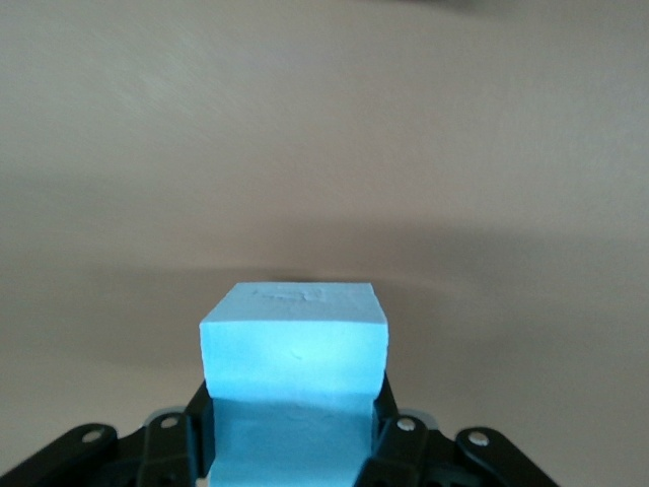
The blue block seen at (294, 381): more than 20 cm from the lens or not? No.
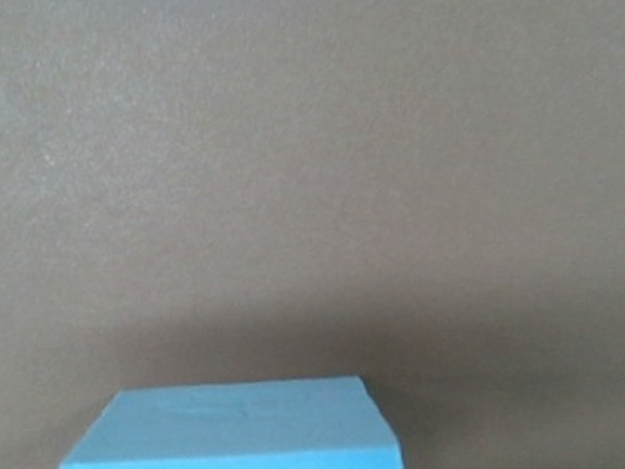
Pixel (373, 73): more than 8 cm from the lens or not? Yes.
